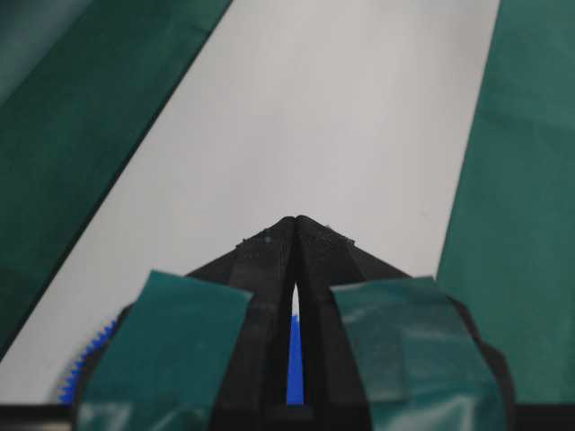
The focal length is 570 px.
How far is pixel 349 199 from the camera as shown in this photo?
13.22 inches

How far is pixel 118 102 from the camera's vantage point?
36.7cm

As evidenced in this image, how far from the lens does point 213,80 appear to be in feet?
1.238

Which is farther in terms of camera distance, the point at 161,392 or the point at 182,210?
the point at 182,210

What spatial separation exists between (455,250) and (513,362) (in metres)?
0.069

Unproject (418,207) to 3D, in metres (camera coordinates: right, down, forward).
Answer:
(0.083, -0.002, 0.337)

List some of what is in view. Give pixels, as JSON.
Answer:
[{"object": "large gear", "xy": [84, 366]}]

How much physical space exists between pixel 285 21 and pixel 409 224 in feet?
0.584

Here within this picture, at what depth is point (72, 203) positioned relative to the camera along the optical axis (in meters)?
0.324

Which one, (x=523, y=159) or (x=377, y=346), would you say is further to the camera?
(x=523, y=159)

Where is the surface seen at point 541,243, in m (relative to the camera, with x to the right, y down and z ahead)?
(0.157, 0.019, 0.339)

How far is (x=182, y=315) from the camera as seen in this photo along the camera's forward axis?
0.257 ft

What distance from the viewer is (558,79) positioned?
41.5 centimetres

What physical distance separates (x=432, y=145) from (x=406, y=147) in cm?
1.7

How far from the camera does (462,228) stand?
1.121 ft

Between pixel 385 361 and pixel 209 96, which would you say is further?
pixel 209 96

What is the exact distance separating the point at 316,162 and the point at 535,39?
0.225 m

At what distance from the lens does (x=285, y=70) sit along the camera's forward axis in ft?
1.267
